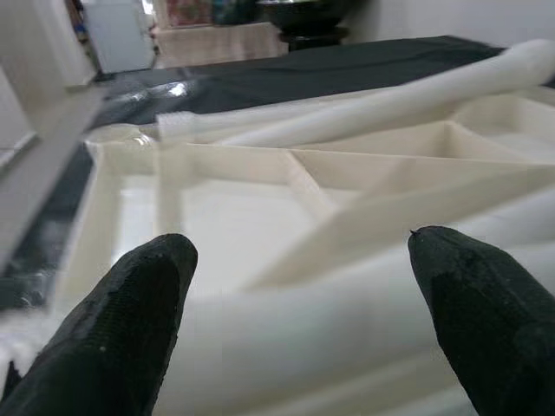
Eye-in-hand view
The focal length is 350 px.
[INFO] the spot at pixel <241, 71> distance from viewpoint: 0.834 m
[INFO] farthest of the spot at pixel <281, 108> and the spot at pixel <447, 250>: the spot at pixel <281, 108>
[INFO] less depth (the spot at pixel <53, 193> vs the spot at pixel <389, 100>): the spot at pixel <53, 193>
[INFO] the spot at pixel <211, 204> depth value: 0.304 m
[INFO] est. distance the spot at pixel <220, 161> to the spot at pixel <53, 193>: 0.165 m
